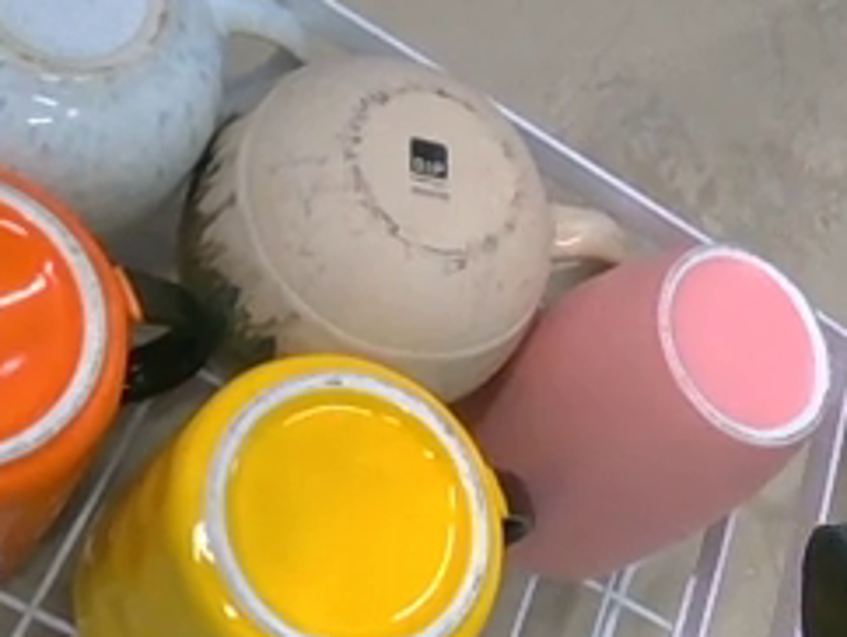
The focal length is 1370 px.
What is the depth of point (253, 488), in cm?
30.3
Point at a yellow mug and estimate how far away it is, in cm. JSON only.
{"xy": [292, 572], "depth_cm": 29.9}
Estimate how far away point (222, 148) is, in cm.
36.1
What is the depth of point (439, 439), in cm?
32.8
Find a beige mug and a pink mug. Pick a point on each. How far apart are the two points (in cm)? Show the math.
Beige mug: at (369, 215), depth ≈ 33.8 cm
Pink mug: at (666, 386), depth ≈ 34.5 cm
Difference across the image ≈ 8.6 cm
Depth difference = 34.5 - 33.8 = 0.7 cm
Distance = √(difference across the image² + depth difference²) = √(8.6² + 0.7²) = 8.6 cm
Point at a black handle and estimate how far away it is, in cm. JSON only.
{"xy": [159, 362], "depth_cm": 37.6}
